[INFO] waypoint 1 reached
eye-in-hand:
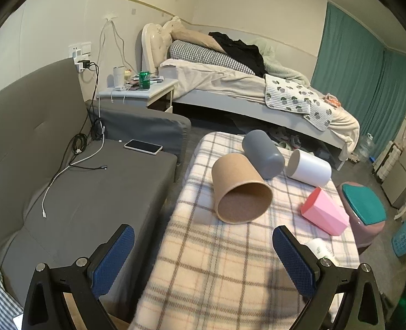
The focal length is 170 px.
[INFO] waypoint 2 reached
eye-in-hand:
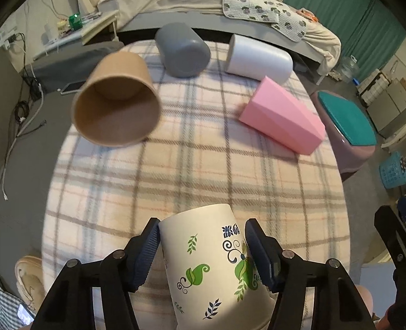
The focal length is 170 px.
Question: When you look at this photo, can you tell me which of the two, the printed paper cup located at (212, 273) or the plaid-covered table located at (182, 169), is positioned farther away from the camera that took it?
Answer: the plaid-covered table

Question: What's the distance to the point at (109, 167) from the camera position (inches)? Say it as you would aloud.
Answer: six inches

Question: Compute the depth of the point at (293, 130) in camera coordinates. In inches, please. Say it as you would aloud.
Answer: seven inches

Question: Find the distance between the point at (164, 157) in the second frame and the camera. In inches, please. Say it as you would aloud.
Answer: seven inches

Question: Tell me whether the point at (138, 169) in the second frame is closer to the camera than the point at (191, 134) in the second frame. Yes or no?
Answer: yes

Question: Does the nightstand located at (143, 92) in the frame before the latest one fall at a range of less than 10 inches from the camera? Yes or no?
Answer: no

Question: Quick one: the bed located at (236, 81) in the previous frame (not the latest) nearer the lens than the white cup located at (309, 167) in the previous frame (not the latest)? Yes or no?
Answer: no

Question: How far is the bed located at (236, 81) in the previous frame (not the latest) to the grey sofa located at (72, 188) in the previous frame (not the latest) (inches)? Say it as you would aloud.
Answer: fifty-one inches

